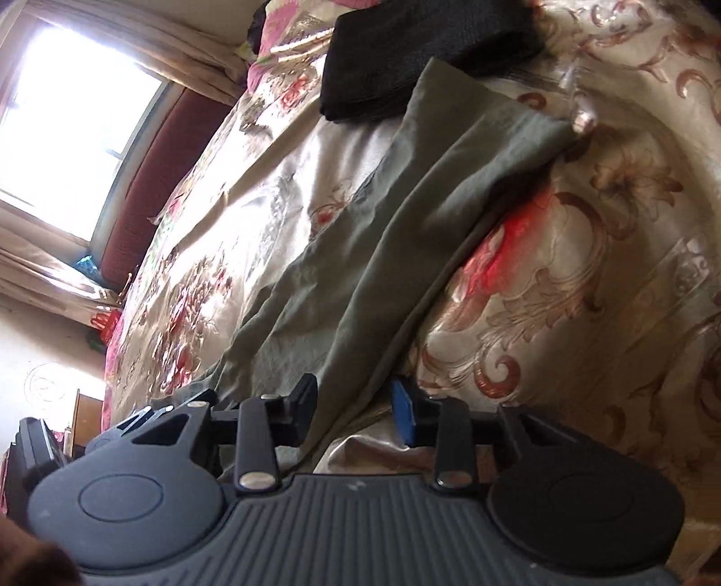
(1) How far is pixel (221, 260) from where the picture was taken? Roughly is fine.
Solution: 18 in.
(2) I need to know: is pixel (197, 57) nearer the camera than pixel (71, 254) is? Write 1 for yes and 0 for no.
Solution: 1
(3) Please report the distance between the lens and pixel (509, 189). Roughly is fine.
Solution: 5 in.
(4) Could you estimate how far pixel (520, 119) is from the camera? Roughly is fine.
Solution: 5 in.
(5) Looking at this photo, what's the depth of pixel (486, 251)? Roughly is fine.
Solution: 5 in.
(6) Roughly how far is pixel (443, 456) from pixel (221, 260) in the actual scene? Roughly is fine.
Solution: 18 in.
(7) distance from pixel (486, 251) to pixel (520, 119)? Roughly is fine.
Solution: 3 in.
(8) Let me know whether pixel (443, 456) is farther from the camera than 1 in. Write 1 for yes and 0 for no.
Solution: 1
